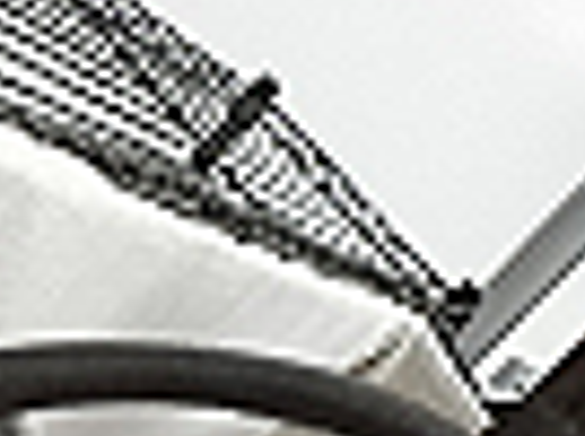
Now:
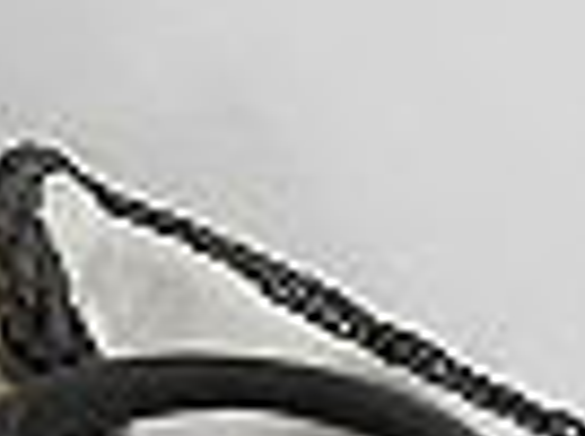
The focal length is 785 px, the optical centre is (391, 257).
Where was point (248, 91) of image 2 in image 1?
out of view
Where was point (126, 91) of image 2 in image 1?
out of view
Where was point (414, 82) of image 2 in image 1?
out of view
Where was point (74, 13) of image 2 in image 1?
out of view
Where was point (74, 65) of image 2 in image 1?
out of view
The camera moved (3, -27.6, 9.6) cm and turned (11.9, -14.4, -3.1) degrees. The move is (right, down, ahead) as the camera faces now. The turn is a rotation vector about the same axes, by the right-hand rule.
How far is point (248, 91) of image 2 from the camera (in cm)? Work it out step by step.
Match in image 1: out of view, so can't triangulate
Depth ~ 44.7 cm
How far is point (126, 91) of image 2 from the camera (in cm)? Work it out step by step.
Match in image 1: out of view, so can't triangulate
Depth ~ 41.2 cm
